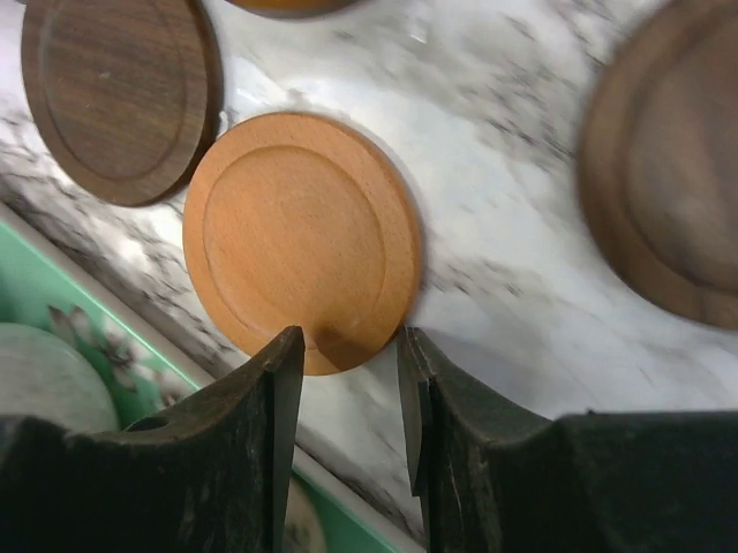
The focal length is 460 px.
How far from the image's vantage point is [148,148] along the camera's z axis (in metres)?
0.17

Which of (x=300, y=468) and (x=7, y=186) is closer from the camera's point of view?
(x=300, y=468)

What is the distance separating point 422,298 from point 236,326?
0.07 m

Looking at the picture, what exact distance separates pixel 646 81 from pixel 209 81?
0.13 m

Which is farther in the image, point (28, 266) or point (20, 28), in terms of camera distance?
point (28, 266)

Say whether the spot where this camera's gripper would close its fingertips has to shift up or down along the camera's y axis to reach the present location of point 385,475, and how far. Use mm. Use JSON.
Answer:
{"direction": "down", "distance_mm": 56}

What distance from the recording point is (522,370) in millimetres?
142

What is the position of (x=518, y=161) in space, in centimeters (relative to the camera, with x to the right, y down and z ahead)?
(4.1, -3.3, 12.7)

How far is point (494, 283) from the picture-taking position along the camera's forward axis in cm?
13.8

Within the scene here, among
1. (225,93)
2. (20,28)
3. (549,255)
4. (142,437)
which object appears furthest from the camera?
(20,28)

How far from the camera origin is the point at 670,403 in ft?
0.42

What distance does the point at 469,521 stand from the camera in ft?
0.21

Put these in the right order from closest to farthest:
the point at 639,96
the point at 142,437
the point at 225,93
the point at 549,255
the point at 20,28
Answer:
1. the point at 142,437
2. the point at 639,96
3. the point at 549,255
4. the point at 225,93
5. the point at 20,28

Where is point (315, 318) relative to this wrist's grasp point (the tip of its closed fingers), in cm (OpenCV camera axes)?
(-1.2, -0.4, 0.8)

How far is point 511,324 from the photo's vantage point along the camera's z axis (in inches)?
5.50

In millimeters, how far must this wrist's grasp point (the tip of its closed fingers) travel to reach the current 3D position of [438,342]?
29

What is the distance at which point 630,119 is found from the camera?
0.363 ft

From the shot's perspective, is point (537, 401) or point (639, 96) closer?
point (639, 96)

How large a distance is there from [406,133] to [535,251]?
0.05 m

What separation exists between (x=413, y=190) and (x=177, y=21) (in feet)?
0.32

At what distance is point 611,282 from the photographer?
0.13 meters

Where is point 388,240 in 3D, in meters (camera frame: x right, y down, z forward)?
(0.005, -0.012, 0.141)

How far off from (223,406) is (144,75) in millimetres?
131

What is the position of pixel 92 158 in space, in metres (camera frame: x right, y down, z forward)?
(-0.109, -0.047, 0.176)

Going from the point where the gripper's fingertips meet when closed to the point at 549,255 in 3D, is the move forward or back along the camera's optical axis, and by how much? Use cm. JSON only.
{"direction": "back", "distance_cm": 1.9}

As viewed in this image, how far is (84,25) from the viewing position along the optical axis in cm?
16.1
